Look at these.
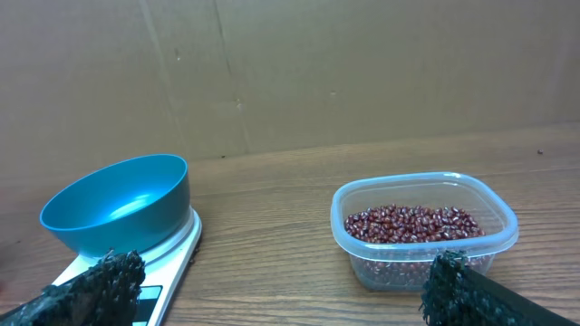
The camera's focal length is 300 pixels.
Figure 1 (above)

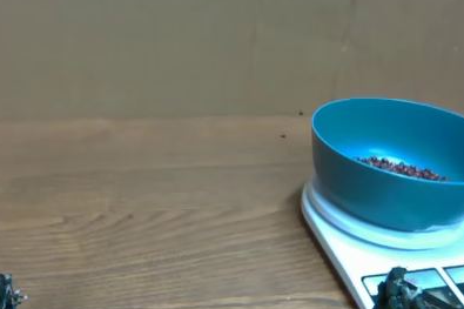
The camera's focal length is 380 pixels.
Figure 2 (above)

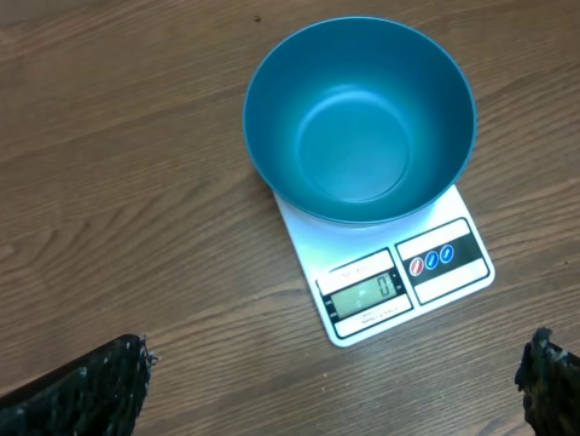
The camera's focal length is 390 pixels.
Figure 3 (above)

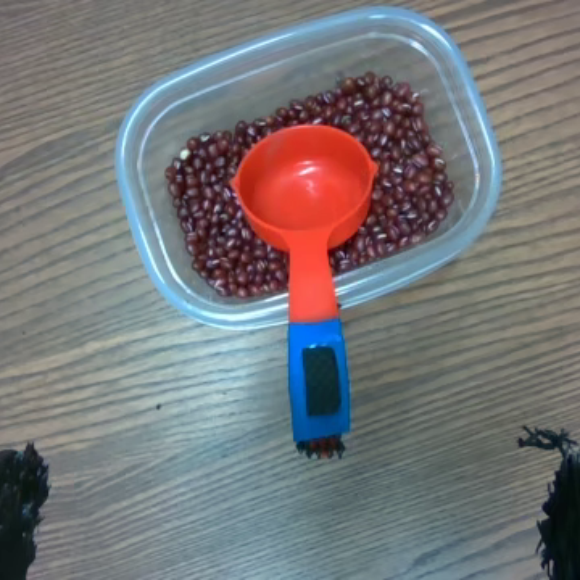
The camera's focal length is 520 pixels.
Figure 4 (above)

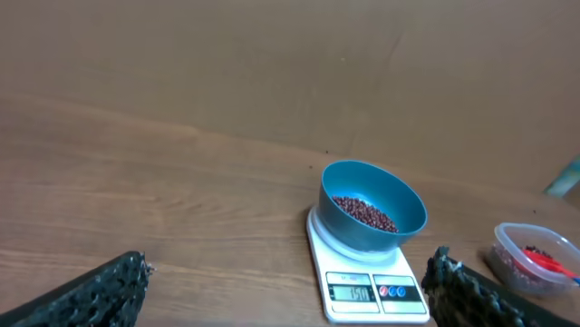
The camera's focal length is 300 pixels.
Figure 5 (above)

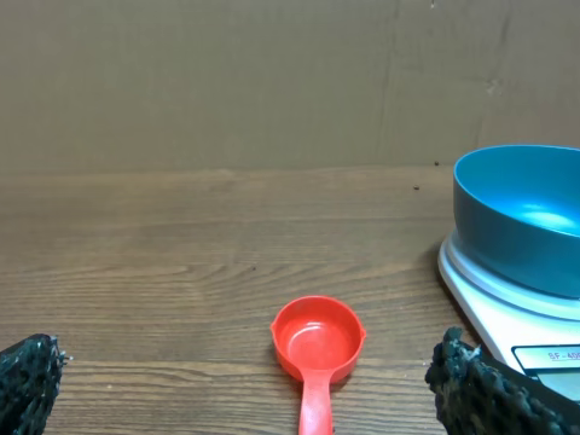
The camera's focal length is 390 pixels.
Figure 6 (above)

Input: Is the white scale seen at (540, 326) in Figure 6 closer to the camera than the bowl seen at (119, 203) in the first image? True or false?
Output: True.
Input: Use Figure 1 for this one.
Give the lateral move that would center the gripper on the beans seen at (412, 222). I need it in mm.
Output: 131 mm to the right.
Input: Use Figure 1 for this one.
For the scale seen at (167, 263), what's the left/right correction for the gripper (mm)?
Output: 141 mm to the left.
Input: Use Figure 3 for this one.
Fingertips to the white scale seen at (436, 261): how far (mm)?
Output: Approximately 253 mm.
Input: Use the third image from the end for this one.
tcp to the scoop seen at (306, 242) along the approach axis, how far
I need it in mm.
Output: Approximately 141 mm.
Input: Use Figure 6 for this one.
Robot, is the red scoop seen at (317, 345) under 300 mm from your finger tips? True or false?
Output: True.
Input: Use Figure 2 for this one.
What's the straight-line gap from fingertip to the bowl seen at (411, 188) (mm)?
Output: Approximately 241 mm.
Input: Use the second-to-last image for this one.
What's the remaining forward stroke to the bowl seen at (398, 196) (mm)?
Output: Approximately 357 mm.
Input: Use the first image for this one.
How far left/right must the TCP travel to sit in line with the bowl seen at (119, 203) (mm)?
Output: 245 mm to the left.
